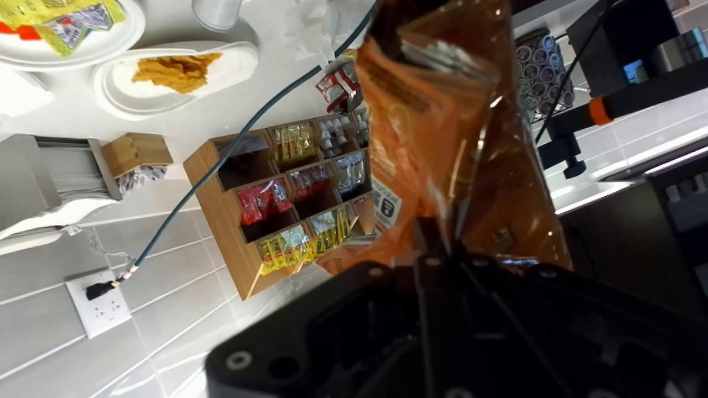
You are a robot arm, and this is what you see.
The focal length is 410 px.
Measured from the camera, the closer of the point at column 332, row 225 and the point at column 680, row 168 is the point at column 332, row 225.
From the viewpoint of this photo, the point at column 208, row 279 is 1.187 metres away.
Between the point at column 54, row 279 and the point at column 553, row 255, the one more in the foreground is the point at column 553, row 255.
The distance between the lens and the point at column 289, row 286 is 1.695 metres.
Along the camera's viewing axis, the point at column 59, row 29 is 0.382 metres out.
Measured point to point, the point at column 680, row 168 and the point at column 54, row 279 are 1.824 metres apart.
